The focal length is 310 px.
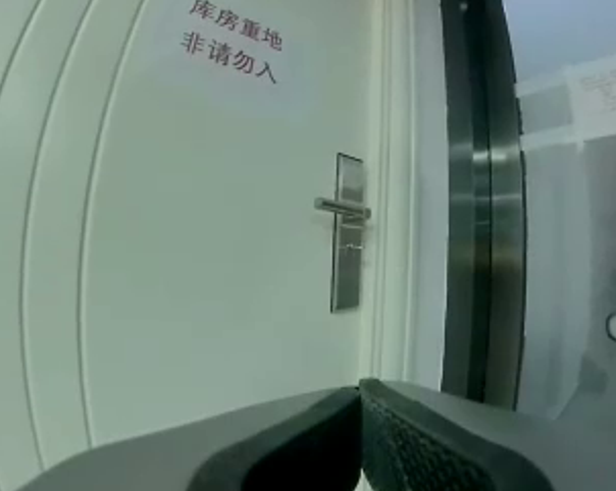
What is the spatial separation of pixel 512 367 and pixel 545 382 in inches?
4.04

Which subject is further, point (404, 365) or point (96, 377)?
point (404, 365)

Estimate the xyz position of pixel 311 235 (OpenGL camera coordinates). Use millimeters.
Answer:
(6, 20, -597)

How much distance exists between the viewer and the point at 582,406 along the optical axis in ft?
1.849

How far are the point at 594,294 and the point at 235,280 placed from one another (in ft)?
2.815

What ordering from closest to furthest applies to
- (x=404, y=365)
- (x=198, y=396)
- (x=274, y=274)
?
(x=198, y=396), (x=274, y=274), (x=404, y=365)

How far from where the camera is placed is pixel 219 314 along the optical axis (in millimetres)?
490

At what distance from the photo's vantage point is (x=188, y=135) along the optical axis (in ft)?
1.548

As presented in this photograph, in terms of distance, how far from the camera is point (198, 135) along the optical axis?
0.481m

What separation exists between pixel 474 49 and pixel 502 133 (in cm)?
33.4

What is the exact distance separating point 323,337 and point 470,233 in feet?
1.649

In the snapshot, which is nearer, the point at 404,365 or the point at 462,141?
the point at 404,365

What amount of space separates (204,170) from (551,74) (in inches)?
40.07

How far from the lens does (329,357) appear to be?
0.605 meters

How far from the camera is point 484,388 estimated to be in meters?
0.782

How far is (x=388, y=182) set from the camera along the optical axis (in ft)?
2.216

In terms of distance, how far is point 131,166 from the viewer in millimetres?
424

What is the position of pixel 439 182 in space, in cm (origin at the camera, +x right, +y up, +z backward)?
(37.1, 18.2, -80.6)

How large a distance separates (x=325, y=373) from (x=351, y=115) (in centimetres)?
57.2

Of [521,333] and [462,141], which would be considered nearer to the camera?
[521,333]

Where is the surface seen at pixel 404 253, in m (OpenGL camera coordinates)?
(0.221, -0.019, -0.676)

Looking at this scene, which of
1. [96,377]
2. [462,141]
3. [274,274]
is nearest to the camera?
[96,377]

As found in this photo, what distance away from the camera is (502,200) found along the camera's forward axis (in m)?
0.809
